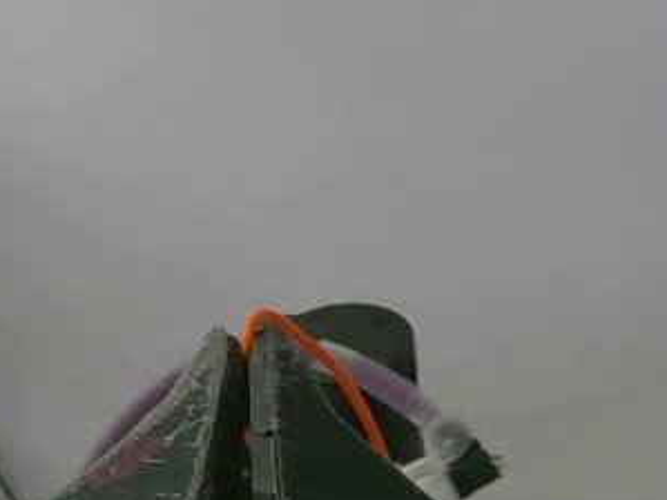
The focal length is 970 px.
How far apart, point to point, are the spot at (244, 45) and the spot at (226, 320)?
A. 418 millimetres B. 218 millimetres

B

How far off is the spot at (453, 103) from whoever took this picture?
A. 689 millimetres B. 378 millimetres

A

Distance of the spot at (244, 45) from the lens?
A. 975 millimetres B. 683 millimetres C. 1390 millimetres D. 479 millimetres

B

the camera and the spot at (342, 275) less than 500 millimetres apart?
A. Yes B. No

B

